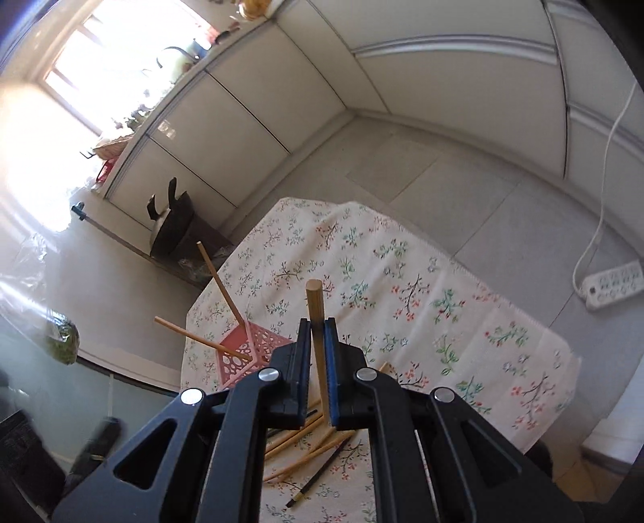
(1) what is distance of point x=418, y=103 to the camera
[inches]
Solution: 26.0
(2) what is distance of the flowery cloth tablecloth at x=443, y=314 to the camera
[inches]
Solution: 10.2
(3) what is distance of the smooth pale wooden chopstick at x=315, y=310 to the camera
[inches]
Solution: 4.6
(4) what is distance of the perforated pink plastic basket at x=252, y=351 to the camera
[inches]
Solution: 10.7
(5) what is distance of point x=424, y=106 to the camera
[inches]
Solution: 25.4
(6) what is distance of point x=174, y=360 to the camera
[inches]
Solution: 28.9
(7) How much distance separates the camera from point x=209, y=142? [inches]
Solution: 39.6
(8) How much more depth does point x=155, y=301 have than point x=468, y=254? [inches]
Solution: 12.6
